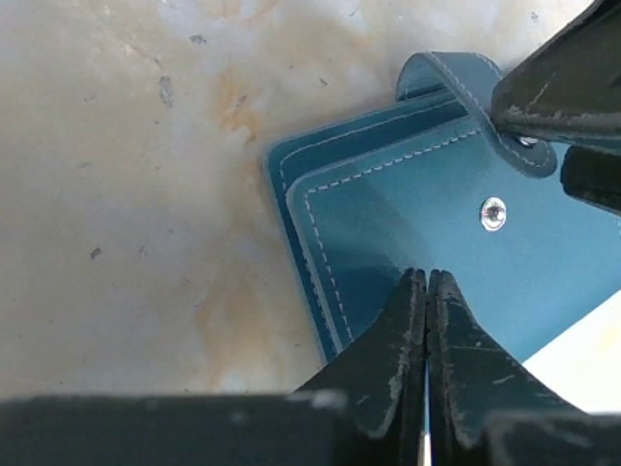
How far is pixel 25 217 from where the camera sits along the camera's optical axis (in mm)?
125

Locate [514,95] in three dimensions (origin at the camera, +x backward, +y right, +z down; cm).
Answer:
(-12.5, 4.2, -2.8)

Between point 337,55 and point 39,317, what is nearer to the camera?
point 39,317

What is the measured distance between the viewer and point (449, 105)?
0.523ft

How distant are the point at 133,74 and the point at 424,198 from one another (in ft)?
0.225

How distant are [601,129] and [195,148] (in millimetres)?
82

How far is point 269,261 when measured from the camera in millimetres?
149

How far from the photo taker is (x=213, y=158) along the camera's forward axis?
0.141 metres

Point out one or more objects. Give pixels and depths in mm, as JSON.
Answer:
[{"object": "snap stud", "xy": [491, 216], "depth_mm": 161}]

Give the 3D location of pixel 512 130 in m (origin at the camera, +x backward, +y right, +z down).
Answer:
(-0.125, 0.041, -0.021)

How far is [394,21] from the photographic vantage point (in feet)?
0.532

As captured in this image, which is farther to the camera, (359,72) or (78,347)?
(359,72)

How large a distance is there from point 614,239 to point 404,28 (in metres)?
0.091

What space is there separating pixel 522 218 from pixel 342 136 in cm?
5.6

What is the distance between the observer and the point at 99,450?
3.5cm

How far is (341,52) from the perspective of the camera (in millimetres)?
155

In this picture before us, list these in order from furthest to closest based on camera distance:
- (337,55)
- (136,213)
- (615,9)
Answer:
(337,55) > (136,213) > (615,9)

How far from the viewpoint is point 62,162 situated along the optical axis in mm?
127
